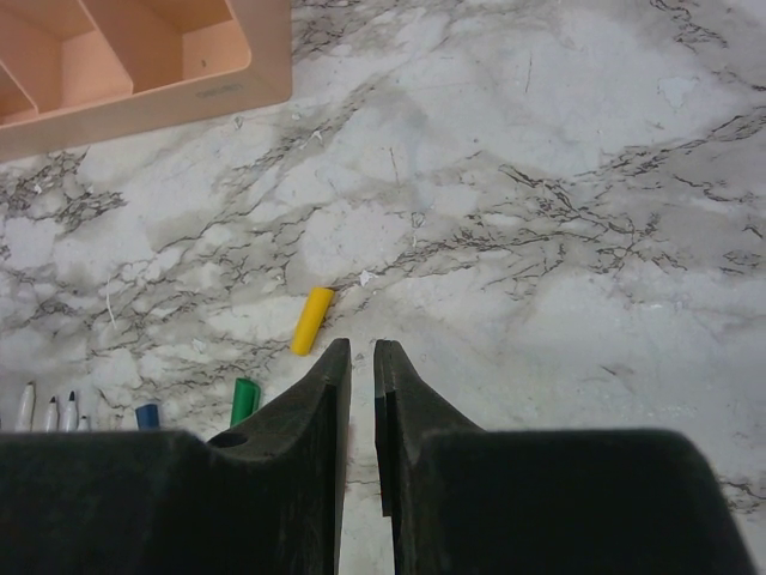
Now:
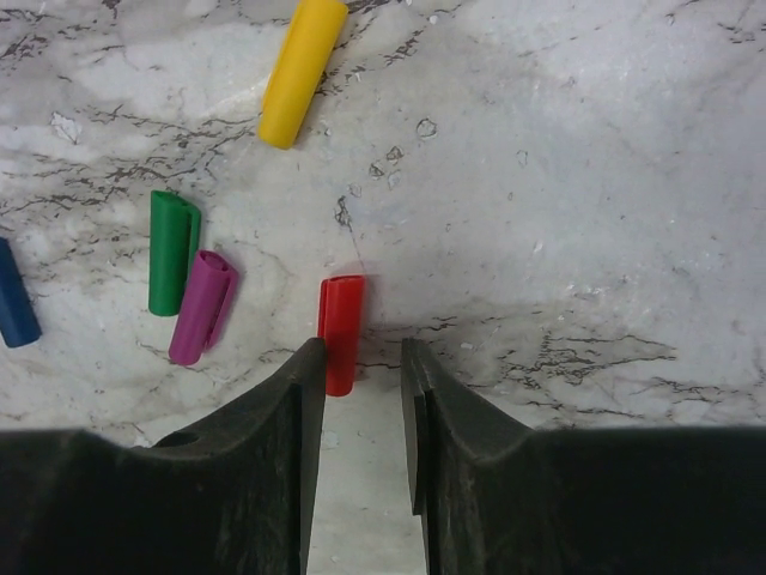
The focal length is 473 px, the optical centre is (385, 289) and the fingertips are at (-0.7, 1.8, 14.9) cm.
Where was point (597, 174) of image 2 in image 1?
[462, 365]
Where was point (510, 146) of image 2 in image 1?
[416, 352]
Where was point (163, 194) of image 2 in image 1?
[242, 380]
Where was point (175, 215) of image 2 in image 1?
[247, 391]
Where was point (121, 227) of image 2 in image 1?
[218, 397]
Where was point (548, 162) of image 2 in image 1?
[437, 360]
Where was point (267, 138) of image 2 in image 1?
[294, 351]
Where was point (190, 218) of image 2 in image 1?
[255, 392]
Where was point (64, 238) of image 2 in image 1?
[186, 404]
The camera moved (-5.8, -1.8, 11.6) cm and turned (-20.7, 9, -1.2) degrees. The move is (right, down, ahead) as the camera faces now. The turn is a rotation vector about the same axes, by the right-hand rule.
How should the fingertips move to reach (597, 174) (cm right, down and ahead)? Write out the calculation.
Match in image 1: (462, 365)
Lens distortion: small
With the camera's turn undone = (462, 365) rotated by (20.7, -9, 1.2) degrees = (387, 193)
Parallax in x = 387 − 597 = -210 px
Pixels from centre = 387 − 385 = 2 px
Depth = (focal length × move right − pixels from centre × move ahead) / parallax = (473 × (-5.8) − 2 × 11.6) / (-210) = (-2743.4 − 23.2) / (-210) = -2766.6 / (-210) = 13.2 cm
Right of the camera = (x − centre x) × depth / focal length = (597 − 385) × 13.2 / 473 = 5.9 cm
Down from the camera = (y − centre y) × depth / focal length = (174 − 289) × 13.2 / 473 = -3.2 cm
Offset = (right, down, depth) − fingertips = (5.9, -3.2, 13.2) − (-0.7, 1.8, 14.9) = (6.6, -5.0, -1.7) cm
Would the fingertips close on that exact spot? no
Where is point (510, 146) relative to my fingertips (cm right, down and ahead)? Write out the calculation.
Match in image 1: (416, 352)
Lens distortion: small
With the camera's turn undone = (416, 352) rotated by (20.7, -9, 1.2) degrees = (341, 178)
Parallax in x = 341 − 510 = -169 px
Pixels from centre = 341 − 385 = -44 px
Depth = (focal length × move right − pixels from centre × move ahead) / parallax = (473 × (-5.8) − (-44) × 11.6) / (-169) = (-2743.4 − (-510.4)) / (-169) = -2233 / (-169) = 13.2 cm
Right of the camera = (x − centre x) × depth / focal length = (510 − 385) × 13.2 / 473 = 3.5 cm
Down from the camera = (y − centre y) × depth / focal length = (146 − 289) × 13.2 / 473 = -4.0 cm
Offset = (right, down, depth) − fingertips = (3.5, -4.0, 13.2) − (-0.7, 1.8, 14.9) = (4.2, -5.8, -1.7) cm
Would the fingertips close on that exact spot? no
